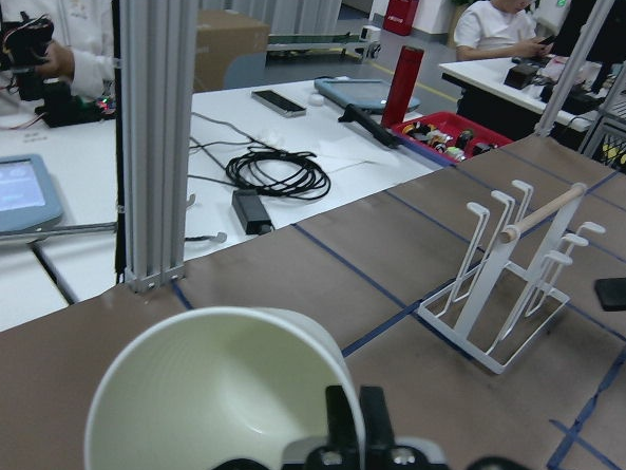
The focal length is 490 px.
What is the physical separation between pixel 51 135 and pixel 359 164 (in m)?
0.677

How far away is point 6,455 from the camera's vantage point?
0.416 m

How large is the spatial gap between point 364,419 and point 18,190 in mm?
836

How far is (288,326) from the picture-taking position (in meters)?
0.148

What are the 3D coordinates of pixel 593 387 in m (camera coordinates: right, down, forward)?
(0.359, 0.194, 0.614)

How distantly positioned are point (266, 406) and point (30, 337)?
0.415 meters

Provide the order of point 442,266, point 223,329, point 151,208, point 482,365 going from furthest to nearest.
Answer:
point 442,266 > point 482,365 > point 151,208 > point 223,329

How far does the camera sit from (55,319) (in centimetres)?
54.2

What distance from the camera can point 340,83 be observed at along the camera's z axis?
1558 mm

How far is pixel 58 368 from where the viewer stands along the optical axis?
1.621 feet

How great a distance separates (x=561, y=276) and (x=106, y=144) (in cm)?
92.1

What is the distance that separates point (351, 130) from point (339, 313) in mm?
821

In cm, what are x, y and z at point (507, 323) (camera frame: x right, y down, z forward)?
(24.8, 11.3, 61.8)

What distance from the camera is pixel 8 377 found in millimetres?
475

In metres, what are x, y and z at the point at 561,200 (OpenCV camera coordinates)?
(0.322, -0.045, 0.628)

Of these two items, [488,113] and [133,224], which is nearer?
[133,224]

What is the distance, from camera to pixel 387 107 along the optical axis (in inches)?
54.68

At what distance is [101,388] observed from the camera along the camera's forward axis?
0.153 m

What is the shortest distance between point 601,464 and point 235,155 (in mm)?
873

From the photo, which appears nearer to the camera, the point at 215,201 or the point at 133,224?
the point at 133,224

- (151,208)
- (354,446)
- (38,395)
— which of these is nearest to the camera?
(354,446)

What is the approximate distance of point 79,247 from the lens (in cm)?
76.5
